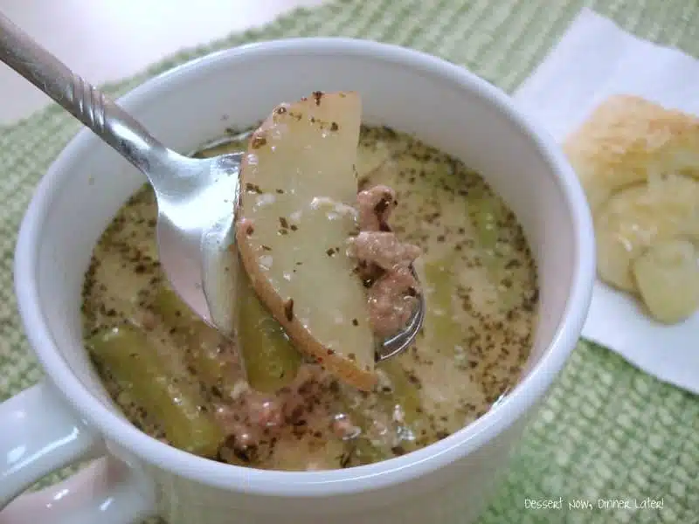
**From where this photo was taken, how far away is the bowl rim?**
It's roughly 18.5 cm from the lens.

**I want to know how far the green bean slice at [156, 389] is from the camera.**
That's 23.4 cm.

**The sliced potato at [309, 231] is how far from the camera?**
That's 22.0 cm.

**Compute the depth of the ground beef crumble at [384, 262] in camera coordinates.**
The camera is 22.3 cm from the ground beef crumble at [384, 262].

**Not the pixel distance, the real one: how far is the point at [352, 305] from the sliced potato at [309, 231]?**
That's roughly 1.6 cm.

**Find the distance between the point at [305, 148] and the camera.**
Estimated at 23.0 cm.

